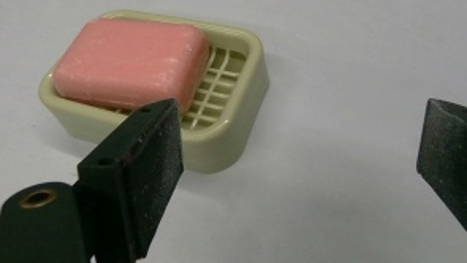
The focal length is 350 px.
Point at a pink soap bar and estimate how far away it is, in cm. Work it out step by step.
Location: (133, 62)
Endpoints: (62, 58), (202, 70)
Apparent size = sqrt((202 - 62)**2 + (70 - 58)**2) = 141 px
Actual size ~ 7.8 cm
Depth = focal length * actual size / apparent size = 350 * 7.8 / 141 = 19.4 cm
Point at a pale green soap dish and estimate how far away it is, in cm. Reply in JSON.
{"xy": [224, 127], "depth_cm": 17.5}
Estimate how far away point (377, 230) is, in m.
0.170
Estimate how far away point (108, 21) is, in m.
0.206
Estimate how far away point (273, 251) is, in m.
0.168
